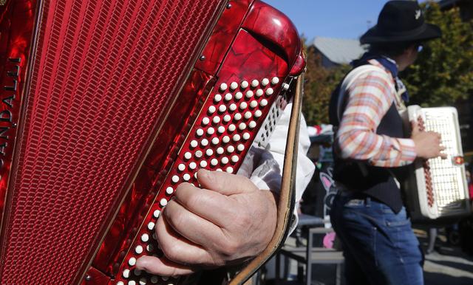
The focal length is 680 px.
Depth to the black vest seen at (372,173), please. I'd estimate 93.8 in.
